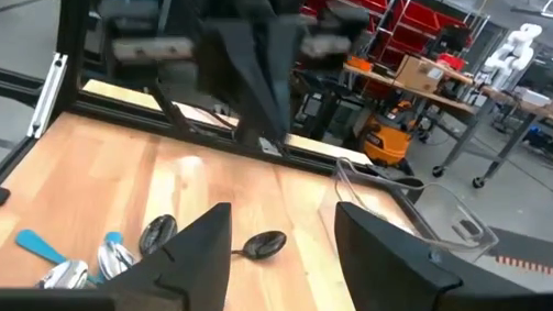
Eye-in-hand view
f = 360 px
An arm moving in from the image's right side grabs the first object it reaches horizontally. Which is it, the black-bowled spoon at pixel [264, 245] or the handle at pixel [30, 240]?
the black-bowled spoon
If we cropped this photo down to only its left half, would the handle at pixel [30, 240] still be in it?
yes
